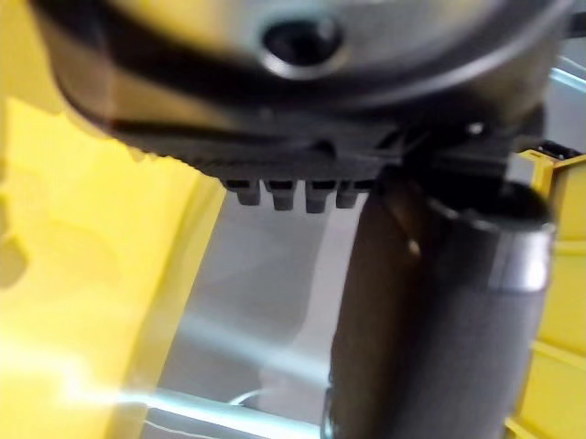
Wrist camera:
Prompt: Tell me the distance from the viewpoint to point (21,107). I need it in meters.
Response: 0.104 meters

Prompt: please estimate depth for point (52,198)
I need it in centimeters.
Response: 14.1 centimeters

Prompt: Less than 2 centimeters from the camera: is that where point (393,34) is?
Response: no

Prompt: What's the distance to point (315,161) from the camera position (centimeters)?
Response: 6.3 centimeters

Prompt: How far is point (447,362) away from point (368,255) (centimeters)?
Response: 2.4 centimeters

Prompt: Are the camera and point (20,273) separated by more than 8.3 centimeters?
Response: yes

